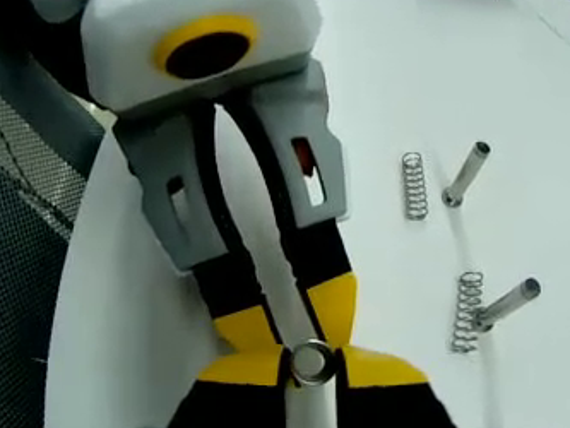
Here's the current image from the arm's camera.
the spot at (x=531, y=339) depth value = 187 millimeters
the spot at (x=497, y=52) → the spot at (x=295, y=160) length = 395 millimeters
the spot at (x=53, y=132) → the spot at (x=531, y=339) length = 380 millimeters
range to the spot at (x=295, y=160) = 133 millimeters
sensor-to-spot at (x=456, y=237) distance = 229 millimeters
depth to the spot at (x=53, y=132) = 241 millimeters
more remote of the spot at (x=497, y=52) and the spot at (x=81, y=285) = the spot at (x=497, y=52)
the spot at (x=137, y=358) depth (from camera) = 186 millimeters
